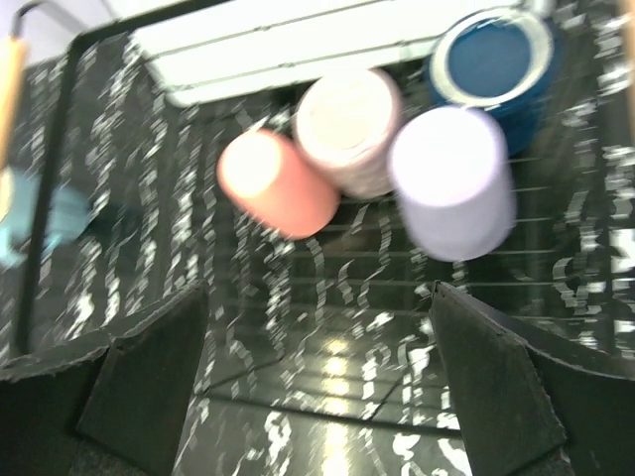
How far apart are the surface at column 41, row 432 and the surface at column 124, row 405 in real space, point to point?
about 2.6 centimetres
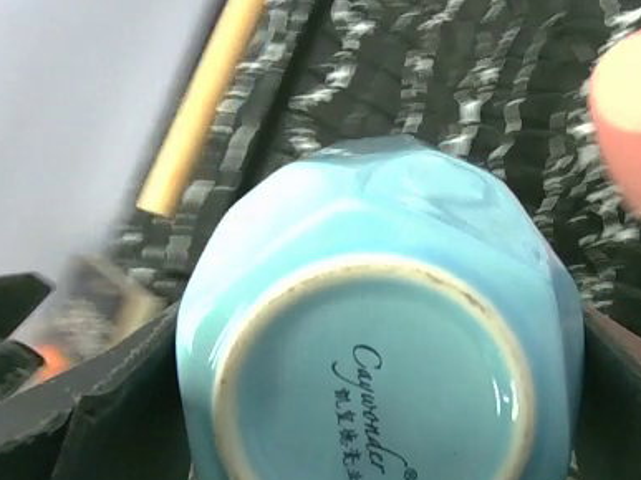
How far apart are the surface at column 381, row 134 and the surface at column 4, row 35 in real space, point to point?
about 39.6 centimetres
